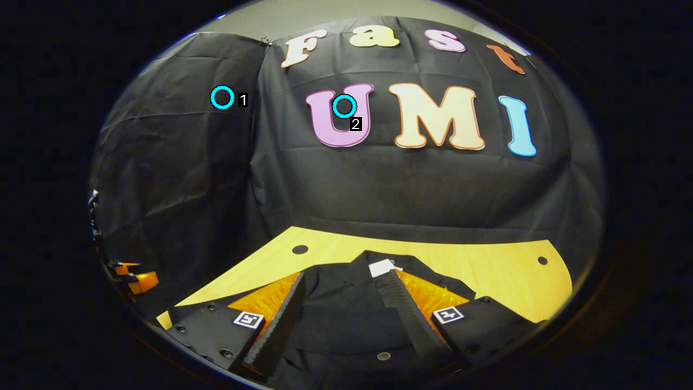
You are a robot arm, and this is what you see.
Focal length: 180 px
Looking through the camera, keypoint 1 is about fifty-three centimetres away.
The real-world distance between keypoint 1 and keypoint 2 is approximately sixty-two centimetres.
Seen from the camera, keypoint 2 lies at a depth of sixty-two centimetres.
